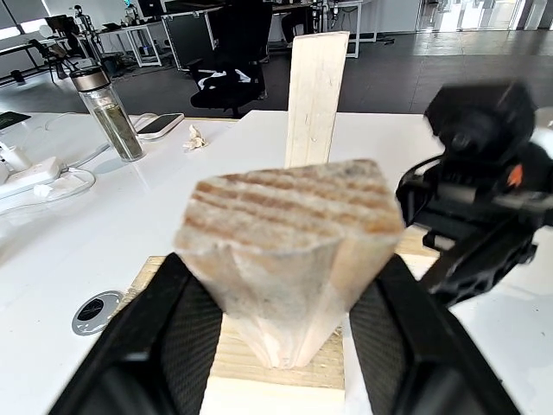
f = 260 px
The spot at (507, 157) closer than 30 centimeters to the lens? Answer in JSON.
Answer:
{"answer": true}
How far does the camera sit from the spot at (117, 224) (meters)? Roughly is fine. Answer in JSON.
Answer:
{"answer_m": 0.36}
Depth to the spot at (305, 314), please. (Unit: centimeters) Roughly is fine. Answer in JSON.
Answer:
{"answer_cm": 8}
